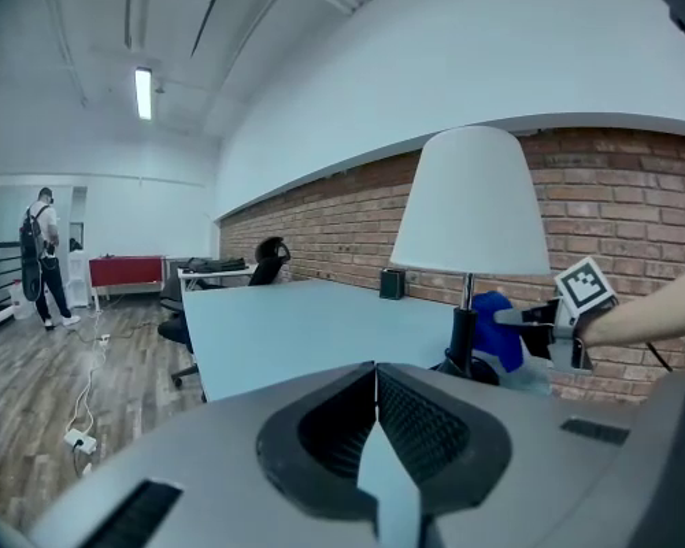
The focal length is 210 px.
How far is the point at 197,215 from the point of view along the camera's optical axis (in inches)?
148.60

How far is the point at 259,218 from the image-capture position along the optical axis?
2.253 m

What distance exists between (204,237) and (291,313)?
4.313m

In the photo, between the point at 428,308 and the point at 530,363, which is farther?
the point at 428,308

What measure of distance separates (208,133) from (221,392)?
493.0 centimetres

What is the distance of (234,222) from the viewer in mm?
3073

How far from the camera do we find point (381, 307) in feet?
2.481

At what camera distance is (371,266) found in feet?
3.558

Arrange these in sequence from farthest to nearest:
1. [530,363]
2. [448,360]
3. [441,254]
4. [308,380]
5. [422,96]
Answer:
[422,96]
[530,363]
[448,360]
[441,254]
[308,380]

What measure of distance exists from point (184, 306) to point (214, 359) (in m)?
0.445

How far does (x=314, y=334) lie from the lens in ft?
1.702

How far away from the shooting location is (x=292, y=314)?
0.675m

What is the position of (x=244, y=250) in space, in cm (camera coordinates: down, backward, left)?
(-30.7, -269.6, 131.8)

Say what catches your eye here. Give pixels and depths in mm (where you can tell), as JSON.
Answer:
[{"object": "cloth", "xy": [493, 325], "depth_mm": 307}, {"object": "shade", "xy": [471, 202], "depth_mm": 179}, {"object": "person", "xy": [47, 256]}]

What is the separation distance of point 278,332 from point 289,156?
138.0cm

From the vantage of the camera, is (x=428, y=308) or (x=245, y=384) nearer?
(x=245, y=384)

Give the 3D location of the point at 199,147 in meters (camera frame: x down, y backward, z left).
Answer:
(-2.469, -3.424, 2.988)

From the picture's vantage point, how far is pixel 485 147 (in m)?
0.169
